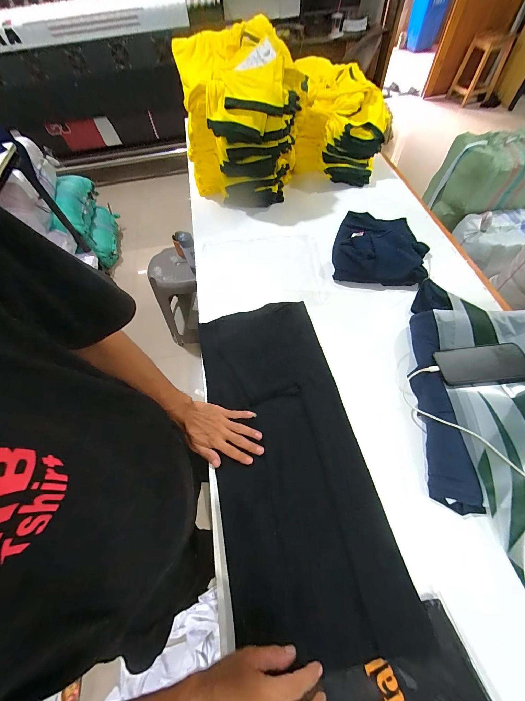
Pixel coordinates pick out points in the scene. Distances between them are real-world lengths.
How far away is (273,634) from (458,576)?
0.311m

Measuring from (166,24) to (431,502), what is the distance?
285.7 centimetres

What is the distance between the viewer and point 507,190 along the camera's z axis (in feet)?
4.089

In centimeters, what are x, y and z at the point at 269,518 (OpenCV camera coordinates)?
(1.4, 31.6, 49.3)

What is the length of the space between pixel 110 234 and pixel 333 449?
233.9cm

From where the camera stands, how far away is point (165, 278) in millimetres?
1304

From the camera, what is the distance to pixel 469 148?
1.196 metres

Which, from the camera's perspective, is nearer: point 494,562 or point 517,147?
point 494,562

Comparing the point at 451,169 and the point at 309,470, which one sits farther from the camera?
the point at 451,169

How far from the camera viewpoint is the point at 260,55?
80.2cm

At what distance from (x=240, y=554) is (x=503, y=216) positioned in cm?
182.1

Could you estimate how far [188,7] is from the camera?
1696mm

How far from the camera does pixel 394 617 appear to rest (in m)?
0.406

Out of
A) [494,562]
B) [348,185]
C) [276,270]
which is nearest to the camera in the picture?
[494,562]

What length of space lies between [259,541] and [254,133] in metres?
1.013

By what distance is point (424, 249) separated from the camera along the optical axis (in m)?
0.757

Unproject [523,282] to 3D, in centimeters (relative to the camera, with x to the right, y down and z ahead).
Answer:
(106.9, -27.7, 107.5)

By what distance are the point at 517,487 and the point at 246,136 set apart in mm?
1030

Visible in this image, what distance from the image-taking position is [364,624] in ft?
1.329

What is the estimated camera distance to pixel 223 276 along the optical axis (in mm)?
938

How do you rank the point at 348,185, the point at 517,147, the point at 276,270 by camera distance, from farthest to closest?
1. the point at 517,147
2. the point at 348,185
3. the point at 276,270

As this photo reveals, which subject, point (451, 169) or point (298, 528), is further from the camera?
point (451, 169)

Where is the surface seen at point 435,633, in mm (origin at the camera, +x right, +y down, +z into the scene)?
(258, 421, 391)
